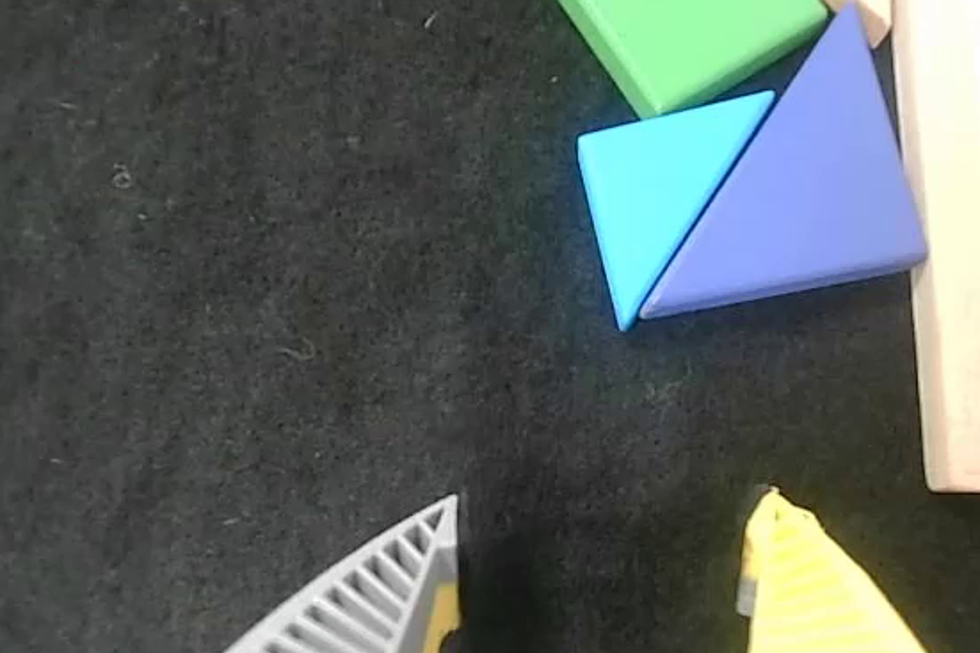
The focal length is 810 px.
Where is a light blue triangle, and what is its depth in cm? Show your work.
Position in the image: (664, 182)
Opposite edges: (580, 135), (700, 212)
Apparent size = √((700 - 580)² + (212 - 135)²) = 143 px
Physical size ≈ 2.4 cm
Distance from the camera = focal length × physical size / apparent size = 810 × 2.4 / 143 = 13.6 cm
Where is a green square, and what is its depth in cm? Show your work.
Position in the image: (687, 22)
Opposite edges: (586, 39), (811, 39)
Apparent size = 811 - 586 = 225 px
Physical size ≈ 3.9 cm
Distance from the camera = focal length × physical size / apparent size = 810 × 3.9 / 225 = 14.0 cm
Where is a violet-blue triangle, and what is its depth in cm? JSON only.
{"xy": [810, 194], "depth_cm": 13.2}
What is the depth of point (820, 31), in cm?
14.1
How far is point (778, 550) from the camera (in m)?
0.113
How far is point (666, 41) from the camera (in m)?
0.138
